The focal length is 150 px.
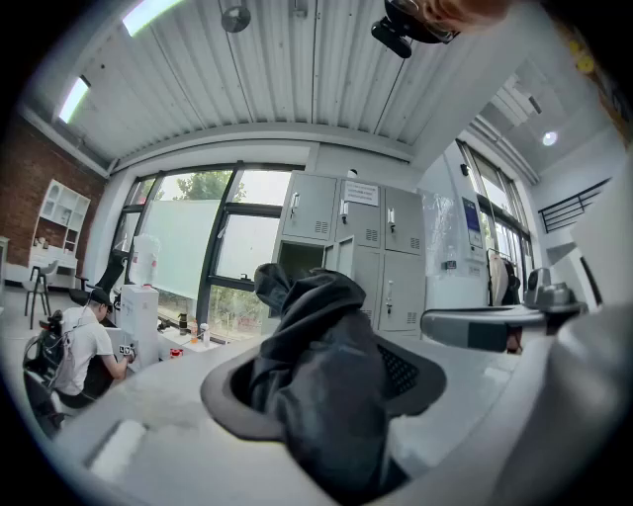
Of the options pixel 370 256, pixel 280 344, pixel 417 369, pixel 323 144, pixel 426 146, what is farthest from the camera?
pixel 323 144

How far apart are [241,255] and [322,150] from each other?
4.516ft

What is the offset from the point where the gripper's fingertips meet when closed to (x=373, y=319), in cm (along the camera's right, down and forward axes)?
(27.4, 28.2, 60.3)

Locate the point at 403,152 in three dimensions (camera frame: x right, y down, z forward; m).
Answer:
(0.903, -1.103, 1.294)

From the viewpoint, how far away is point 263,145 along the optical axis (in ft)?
4.508

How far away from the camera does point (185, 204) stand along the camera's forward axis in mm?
1520

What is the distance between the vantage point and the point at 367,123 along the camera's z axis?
120.4 centimetres

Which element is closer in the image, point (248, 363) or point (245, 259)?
point (248, 363)

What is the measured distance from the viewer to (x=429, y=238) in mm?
852

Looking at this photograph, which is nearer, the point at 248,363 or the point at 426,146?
the point at 248,363

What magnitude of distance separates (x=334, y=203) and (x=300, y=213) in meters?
0.205

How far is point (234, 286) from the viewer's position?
1.382 m

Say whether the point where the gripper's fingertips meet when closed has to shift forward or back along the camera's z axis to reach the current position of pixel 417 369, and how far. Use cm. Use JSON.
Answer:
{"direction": "back", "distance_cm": 5.3}

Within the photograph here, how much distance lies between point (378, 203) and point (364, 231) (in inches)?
8.38

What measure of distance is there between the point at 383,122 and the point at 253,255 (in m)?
1.900

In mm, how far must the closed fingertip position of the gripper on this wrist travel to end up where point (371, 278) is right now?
695

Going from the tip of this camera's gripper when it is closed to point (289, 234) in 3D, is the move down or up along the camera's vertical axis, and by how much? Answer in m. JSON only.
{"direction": "up", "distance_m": 0.161}

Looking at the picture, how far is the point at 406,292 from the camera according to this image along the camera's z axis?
74.0 centimetres

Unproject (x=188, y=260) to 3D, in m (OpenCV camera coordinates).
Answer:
(-1.500, 0.061, 1.399)

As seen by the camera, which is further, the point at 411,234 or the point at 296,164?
the point at 296,164

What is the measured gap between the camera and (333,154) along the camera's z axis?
1.365m

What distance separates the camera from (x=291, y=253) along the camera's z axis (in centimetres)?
81.4

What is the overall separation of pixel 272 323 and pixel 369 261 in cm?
58.6

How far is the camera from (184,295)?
4.399 feet

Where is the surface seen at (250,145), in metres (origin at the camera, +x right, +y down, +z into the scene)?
(-0.764, -1.231, 1.372)

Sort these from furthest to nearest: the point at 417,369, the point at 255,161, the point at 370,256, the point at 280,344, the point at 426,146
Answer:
the point at 255,161 → the point at 426,146 → the point at 370,256 → the point at 280,344 → the point at 417,369

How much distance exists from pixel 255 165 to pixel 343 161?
1101 mm
